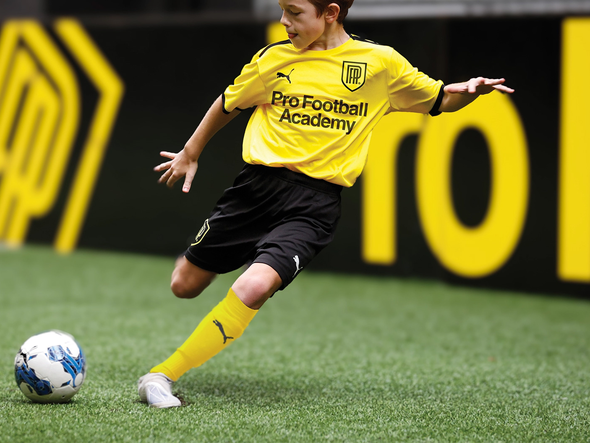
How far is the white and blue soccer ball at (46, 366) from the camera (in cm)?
691.8
